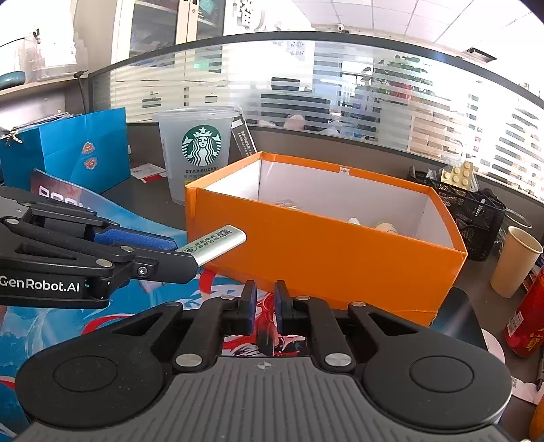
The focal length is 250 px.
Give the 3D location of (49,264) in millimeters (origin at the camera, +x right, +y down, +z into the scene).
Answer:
(-74, 13, 65)

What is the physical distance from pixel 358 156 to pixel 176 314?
1.555 ft

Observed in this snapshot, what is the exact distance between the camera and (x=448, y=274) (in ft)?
0.58

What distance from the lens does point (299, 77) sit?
45.3 centimetres

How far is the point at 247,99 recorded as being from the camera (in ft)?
1.70

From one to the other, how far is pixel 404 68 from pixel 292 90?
0.780 feet

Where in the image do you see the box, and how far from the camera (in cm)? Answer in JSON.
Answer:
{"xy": [326, 258], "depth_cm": 21.9}

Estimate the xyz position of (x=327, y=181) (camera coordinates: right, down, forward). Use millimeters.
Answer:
(103, -70, 388)

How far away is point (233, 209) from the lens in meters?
0.24

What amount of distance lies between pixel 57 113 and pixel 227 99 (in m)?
0.94

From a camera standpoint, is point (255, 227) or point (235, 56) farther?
point (235, 56)

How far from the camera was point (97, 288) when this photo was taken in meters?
0.09

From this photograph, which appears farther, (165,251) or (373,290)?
(373,290)

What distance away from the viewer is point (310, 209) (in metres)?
0.42

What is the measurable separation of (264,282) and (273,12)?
11.093 ft

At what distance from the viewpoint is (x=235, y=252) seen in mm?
265

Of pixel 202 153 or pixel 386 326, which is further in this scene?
pixel 202 153

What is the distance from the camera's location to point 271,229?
0.762ft
